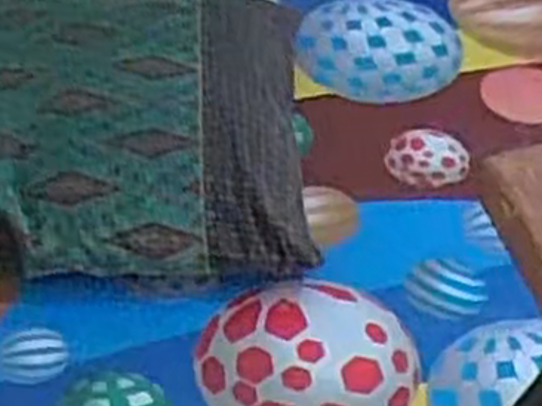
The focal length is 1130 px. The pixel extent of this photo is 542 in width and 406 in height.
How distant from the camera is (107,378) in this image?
43.77 inches

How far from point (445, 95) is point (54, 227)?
0.53m

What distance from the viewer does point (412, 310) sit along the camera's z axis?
118.8 centimetres

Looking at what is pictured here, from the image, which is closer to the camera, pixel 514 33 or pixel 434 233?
pixel 434 233

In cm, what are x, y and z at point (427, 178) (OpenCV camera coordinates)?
(18.3, -2.8, 132.6)

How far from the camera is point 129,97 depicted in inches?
48.01

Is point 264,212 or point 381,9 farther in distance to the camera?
point 381,9

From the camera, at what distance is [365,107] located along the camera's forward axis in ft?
4.70

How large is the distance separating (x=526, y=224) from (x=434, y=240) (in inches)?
27.90

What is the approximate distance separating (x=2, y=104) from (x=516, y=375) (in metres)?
0.61

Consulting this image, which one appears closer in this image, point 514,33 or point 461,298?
point 461,298

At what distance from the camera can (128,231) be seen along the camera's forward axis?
116.0cm

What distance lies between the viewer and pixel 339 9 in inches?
60.98

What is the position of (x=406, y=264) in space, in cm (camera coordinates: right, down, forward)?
(14.7, 6.7, 122.5)

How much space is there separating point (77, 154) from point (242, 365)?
0.28 metres

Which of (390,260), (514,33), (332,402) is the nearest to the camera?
(332,402)

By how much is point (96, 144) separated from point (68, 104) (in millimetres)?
67

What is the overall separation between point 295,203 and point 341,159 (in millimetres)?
140

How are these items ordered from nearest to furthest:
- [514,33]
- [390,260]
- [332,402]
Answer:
[332,402], [390,260], [514,33]

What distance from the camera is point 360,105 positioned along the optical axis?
1435mm

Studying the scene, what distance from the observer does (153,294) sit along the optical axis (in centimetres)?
118.7

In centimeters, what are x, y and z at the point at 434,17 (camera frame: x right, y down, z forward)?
(21.8, -24.7, 152.0)

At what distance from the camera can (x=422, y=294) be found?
120.4cm
